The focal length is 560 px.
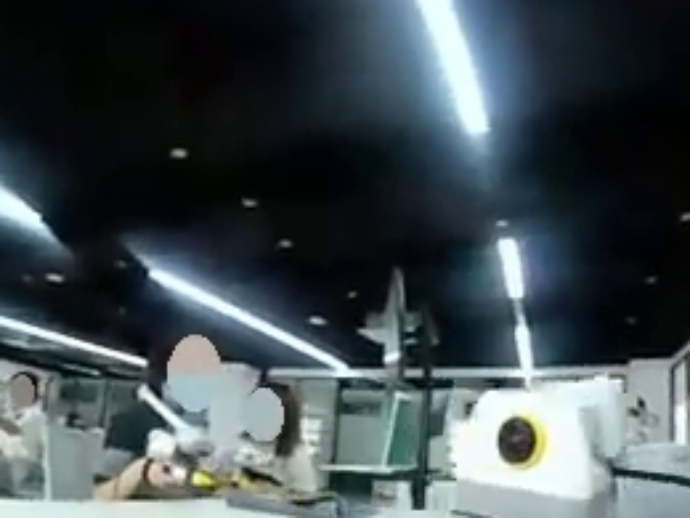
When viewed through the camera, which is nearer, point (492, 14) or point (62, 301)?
point (492, 14)

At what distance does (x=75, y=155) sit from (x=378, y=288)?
277.8 cm

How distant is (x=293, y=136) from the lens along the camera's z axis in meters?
3.184

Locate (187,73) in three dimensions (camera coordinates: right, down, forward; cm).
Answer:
(-74.8, -95.1, 265.8)

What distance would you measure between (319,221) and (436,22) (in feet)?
6.876

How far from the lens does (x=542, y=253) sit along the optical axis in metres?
4.325

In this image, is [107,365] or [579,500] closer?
[579,500]

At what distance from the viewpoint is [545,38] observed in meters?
2.423

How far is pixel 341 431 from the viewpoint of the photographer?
5216 mm

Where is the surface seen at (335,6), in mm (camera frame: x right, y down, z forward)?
(14, -1107, 2322)

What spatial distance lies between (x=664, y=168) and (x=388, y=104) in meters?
1.903

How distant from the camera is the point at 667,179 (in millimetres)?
3334

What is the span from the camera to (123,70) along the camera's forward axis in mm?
2594

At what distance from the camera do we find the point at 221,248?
439.6cm

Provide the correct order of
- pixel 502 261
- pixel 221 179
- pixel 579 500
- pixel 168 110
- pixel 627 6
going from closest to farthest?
pixel 579 500, pixel 627 6, pixel 168 110, pixel 221 179, pixel 502 261

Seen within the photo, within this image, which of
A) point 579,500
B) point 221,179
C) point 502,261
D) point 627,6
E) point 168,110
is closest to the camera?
point 579,500

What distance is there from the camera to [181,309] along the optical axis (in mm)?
5040

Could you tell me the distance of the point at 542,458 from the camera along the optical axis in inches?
9.47

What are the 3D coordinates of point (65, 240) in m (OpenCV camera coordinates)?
(-2.266, -0.188, 4.205)

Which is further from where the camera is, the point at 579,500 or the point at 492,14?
the point at 492,14

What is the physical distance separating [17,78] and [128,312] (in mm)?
2880

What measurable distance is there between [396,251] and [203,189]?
5.139 ft

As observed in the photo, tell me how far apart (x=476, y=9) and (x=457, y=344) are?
3688 millimetres
